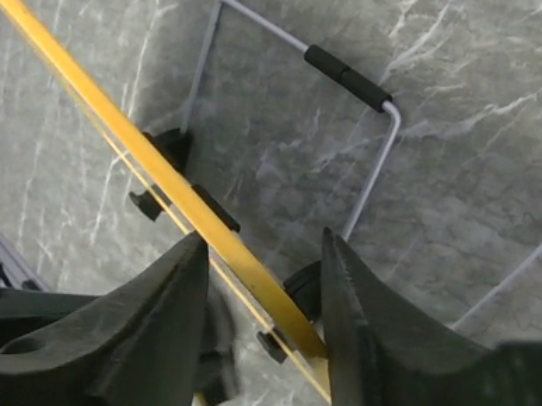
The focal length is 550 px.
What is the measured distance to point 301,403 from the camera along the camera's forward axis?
368mm

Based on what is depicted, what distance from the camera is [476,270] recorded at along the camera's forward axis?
0.837 ft

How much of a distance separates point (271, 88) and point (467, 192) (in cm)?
13.4

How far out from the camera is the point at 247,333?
1.297 ft

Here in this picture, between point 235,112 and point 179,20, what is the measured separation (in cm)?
8.2

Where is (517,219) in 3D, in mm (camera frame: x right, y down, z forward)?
(107, 7, 235)

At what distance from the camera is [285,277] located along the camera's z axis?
352 millimetres

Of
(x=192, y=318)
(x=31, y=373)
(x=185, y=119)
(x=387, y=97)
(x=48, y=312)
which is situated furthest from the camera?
(x=185, y=119)

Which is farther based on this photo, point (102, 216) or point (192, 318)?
point (102, 216)

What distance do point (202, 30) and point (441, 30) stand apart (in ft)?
0.571

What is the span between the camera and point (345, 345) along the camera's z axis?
90 millimetres

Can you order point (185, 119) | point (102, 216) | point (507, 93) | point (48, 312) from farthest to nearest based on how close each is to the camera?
point (102, 216), point (185, 119), point (507, 93), point (48, 312)

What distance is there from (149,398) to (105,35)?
417mm

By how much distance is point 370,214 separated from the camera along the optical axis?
293mm

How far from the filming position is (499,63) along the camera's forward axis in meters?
0.226

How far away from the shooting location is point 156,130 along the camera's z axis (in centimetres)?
42.5

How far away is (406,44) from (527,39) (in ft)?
0.185

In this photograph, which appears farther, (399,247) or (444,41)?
(399,247)

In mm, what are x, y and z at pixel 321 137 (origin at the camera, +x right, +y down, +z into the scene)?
(28, -36, 305)

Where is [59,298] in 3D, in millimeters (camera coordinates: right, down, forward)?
(-78, 35, 207)

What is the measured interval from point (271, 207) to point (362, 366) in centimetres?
27.8

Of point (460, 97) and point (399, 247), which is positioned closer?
point (460, 97)

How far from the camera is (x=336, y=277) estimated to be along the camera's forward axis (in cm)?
10.9
